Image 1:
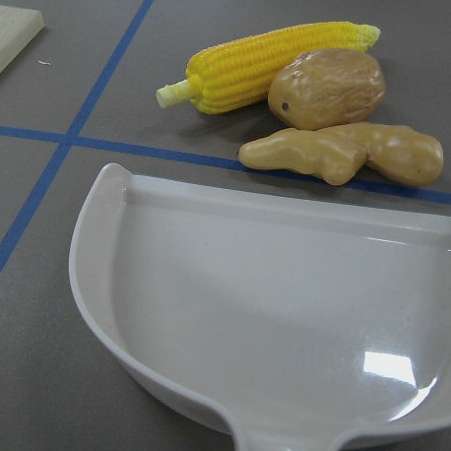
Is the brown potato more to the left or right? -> Right
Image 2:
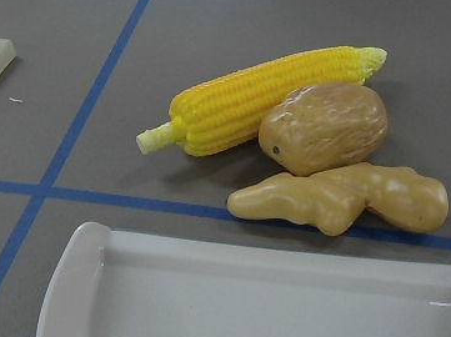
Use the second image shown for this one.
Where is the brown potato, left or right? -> Right
